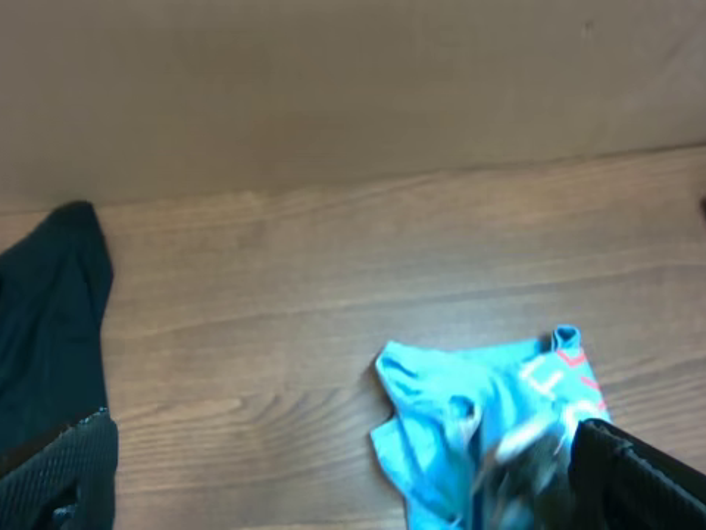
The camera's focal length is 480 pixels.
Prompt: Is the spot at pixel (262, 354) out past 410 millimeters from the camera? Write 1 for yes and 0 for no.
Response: 1

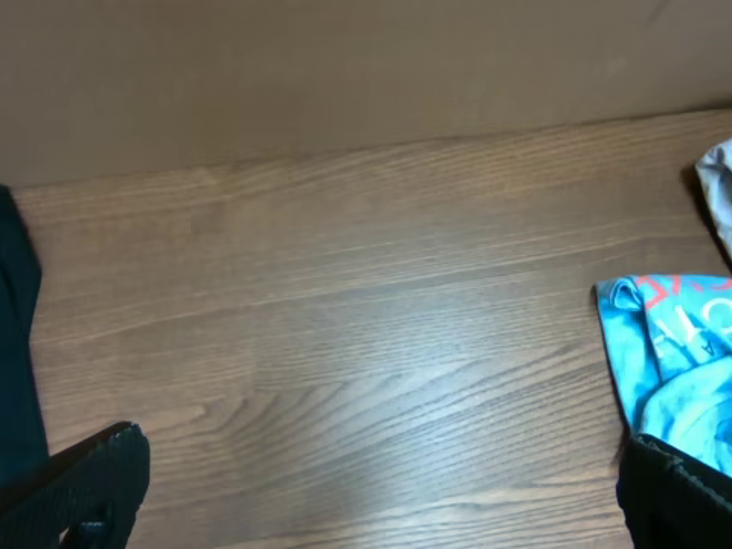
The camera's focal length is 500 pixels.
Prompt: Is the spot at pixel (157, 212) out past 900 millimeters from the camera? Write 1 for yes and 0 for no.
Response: 0

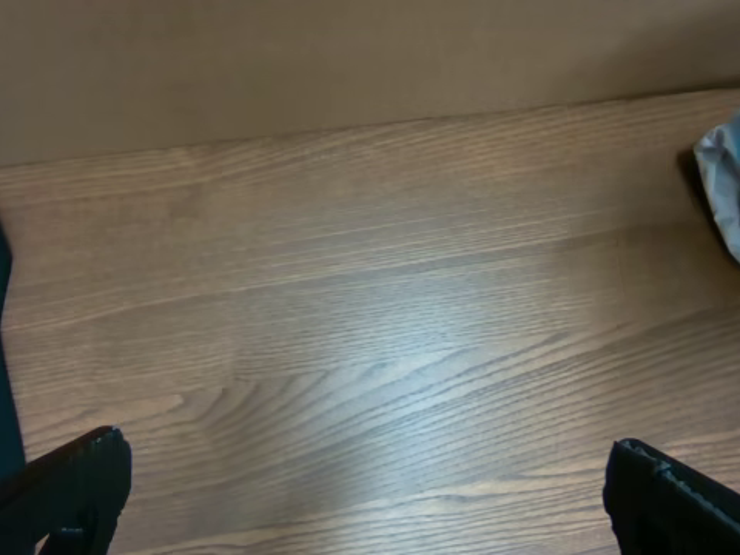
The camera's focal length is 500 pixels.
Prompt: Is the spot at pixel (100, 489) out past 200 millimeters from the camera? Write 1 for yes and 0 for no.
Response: 0

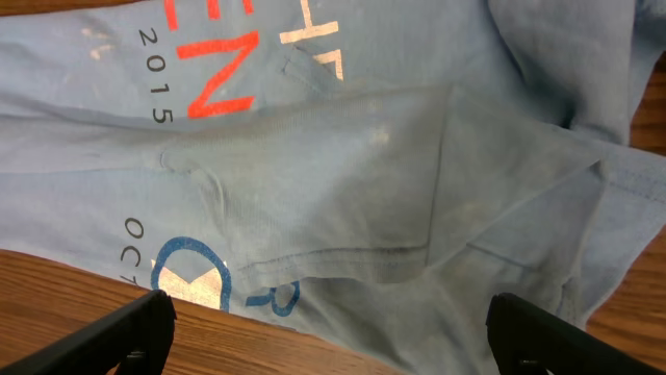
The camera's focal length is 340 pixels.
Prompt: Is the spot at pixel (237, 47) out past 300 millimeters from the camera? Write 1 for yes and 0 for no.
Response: 0

